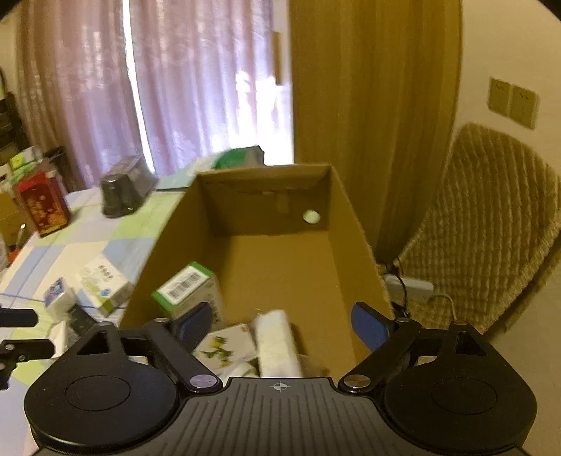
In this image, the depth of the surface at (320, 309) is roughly 13 inches.
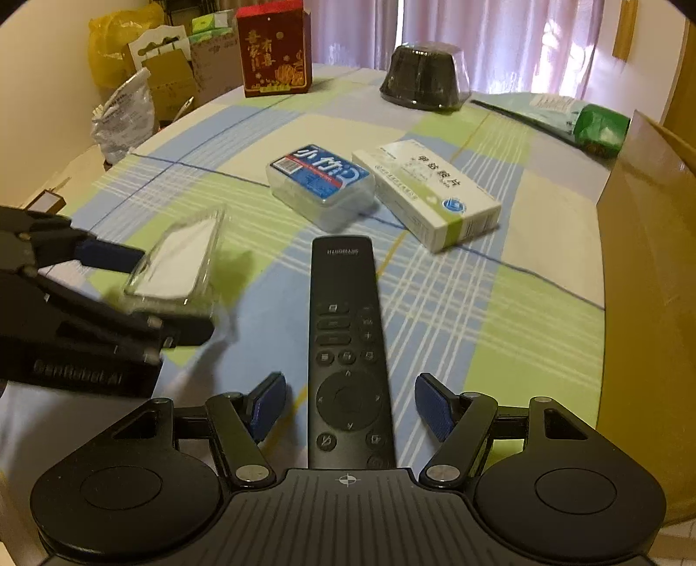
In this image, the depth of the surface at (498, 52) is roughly 36 inches.
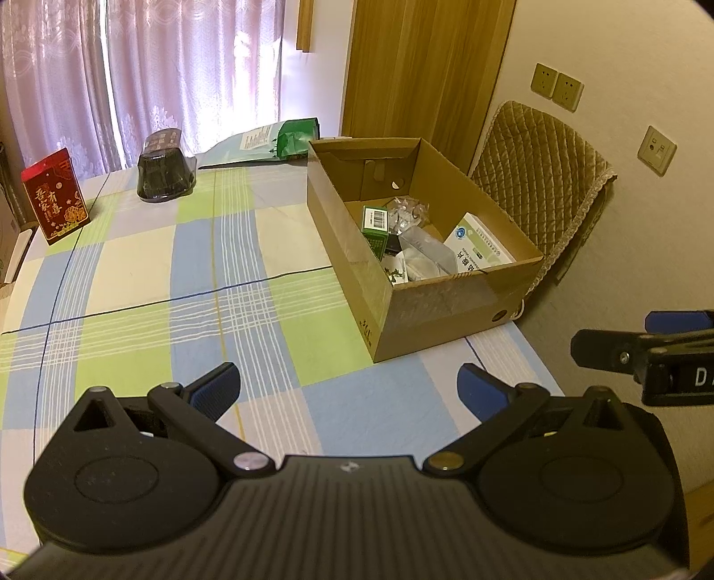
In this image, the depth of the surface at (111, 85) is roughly 39 inches.
